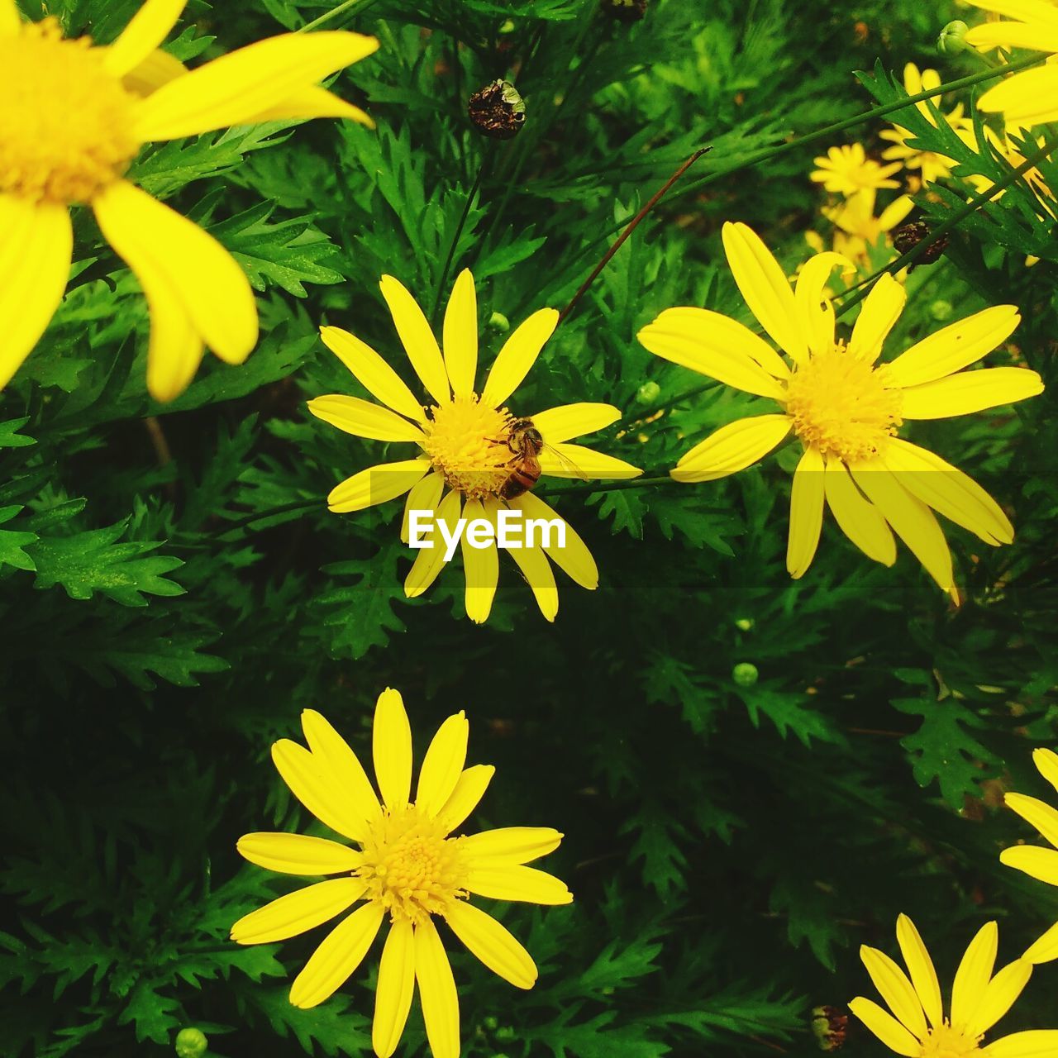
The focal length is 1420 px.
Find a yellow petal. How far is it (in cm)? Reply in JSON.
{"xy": [246, 82], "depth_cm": 14.5}
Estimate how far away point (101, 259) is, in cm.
17.5
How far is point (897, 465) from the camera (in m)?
0.181
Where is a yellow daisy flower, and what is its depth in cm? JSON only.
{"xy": [845, 404], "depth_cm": 17.7}
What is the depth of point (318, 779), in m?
0.180
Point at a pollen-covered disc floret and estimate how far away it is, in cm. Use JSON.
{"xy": [842, 405], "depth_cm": 17.6}
